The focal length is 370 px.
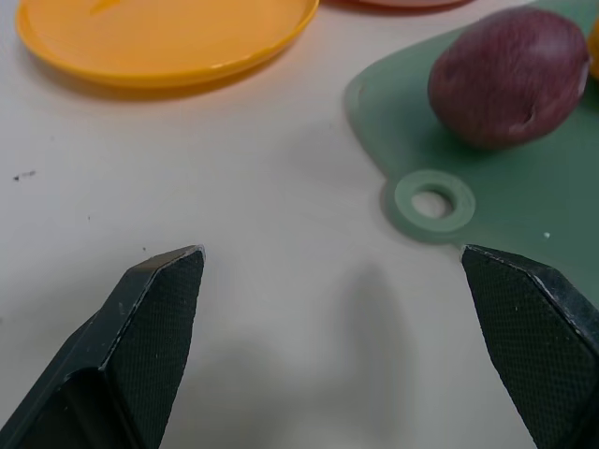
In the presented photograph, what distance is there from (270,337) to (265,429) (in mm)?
29

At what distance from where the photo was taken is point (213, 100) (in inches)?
8.62

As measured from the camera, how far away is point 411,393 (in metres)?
0.119

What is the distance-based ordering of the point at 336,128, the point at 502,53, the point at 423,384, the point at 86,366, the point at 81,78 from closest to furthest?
the point at 86,366 → the point at 423,384 → the point at 502,53 → the point at 336,128 → the point at 81,78

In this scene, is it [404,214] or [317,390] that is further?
[404,214]

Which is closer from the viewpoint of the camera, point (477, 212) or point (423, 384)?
point (423, 384)

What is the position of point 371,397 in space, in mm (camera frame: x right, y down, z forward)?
(23, 56, 120)

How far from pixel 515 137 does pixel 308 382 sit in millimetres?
129

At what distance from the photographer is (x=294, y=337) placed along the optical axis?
13.1 centimetres

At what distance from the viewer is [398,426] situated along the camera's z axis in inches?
4.49

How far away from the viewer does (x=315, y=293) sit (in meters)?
0.142

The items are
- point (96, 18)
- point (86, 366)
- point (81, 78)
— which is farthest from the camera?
point (96, 18)

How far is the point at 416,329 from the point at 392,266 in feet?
0.089

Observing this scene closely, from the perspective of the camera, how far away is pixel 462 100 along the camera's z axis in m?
0.153

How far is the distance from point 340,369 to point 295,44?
0.218 m

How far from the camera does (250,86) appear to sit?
0.226 metres

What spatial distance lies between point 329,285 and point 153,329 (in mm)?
84

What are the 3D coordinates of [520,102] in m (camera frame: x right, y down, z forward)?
(0.088, -0.049, 0.145)

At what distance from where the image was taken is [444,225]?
156 mm

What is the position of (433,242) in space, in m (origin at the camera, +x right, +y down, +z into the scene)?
(0.056, 0.007, 0.153)

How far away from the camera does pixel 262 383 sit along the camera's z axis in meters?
0.121

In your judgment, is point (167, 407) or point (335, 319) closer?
point (167, 407)

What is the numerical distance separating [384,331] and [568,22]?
0.461ft
